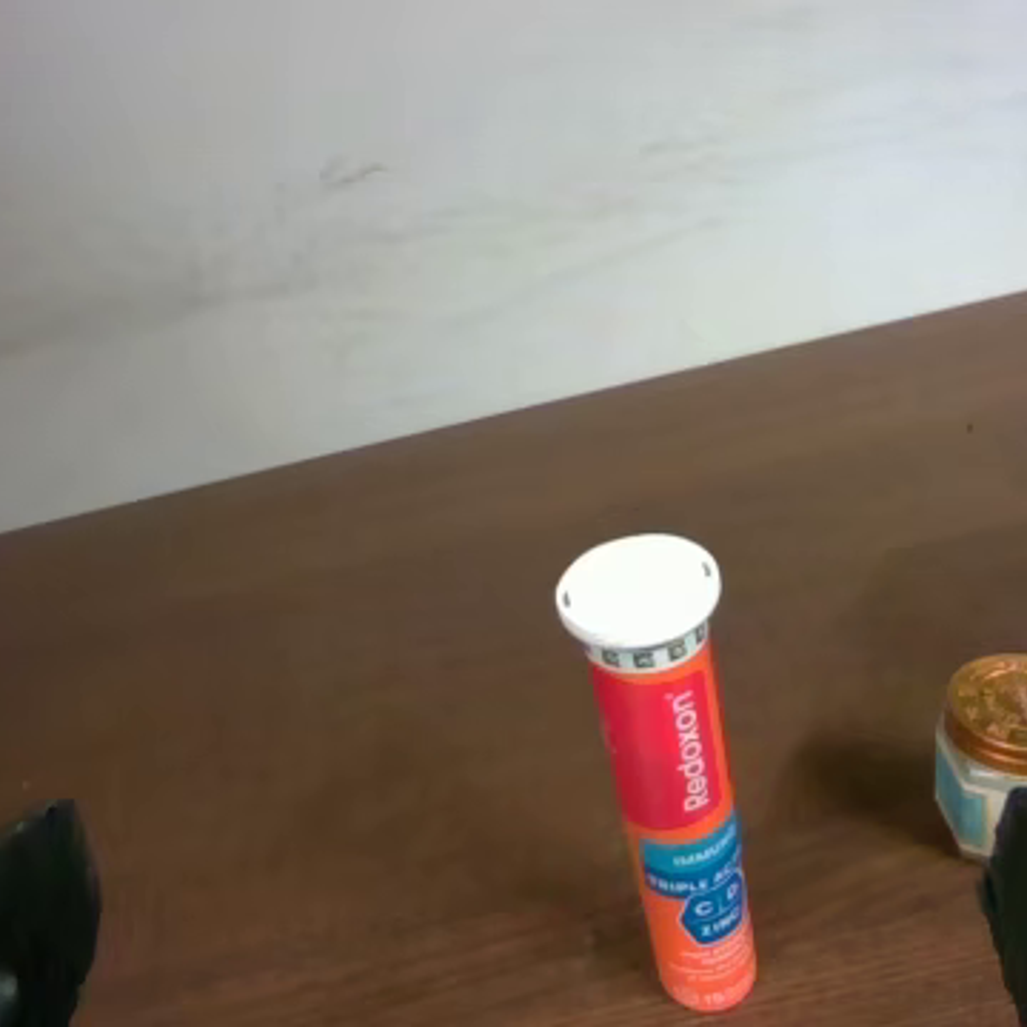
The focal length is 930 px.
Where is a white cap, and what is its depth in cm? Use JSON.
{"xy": [640, 589], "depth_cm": 18.2}
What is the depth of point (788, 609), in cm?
38.9
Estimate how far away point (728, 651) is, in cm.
37.3
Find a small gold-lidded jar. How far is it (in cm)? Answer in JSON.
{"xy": [1019, 737], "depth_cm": 24.1}
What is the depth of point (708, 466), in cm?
50.7
